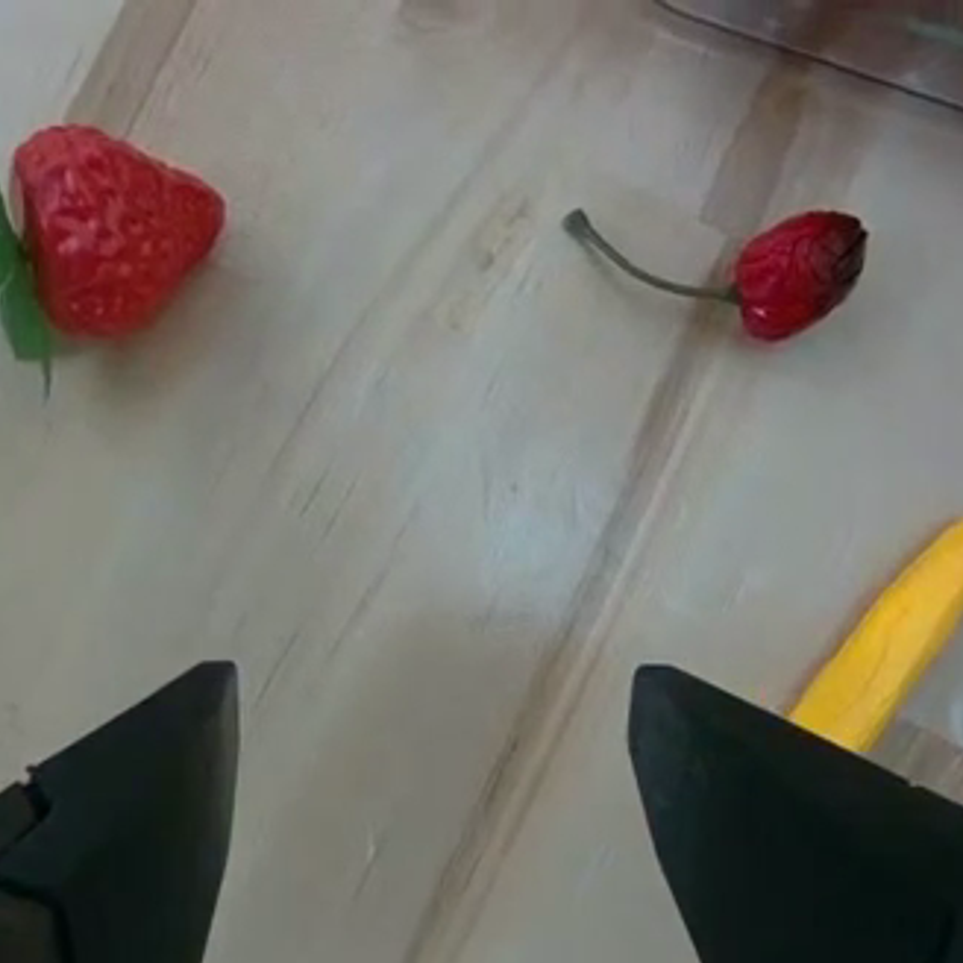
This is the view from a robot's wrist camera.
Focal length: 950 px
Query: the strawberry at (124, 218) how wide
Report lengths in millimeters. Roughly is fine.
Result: 27 millimetres.
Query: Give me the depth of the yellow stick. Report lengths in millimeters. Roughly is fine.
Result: 163 millimetres.
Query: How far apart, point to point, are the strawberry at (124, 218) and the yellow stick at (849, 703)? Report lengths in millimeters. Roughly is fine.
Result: 143 millimetres.
